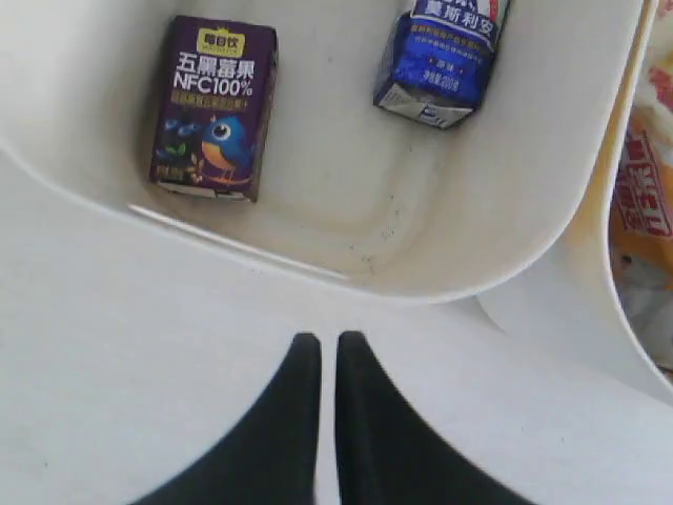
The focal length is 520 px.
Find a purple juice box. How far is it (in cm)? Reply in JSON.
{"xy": [213, 108], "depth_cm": 24.1}
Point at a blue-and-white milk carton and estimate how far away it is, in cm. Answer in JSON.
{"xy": [442, 58], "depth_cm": 24.0}
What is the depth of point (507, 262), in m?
0.14
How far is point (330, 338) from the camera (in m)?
0.27
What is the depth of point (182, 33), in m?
0.24
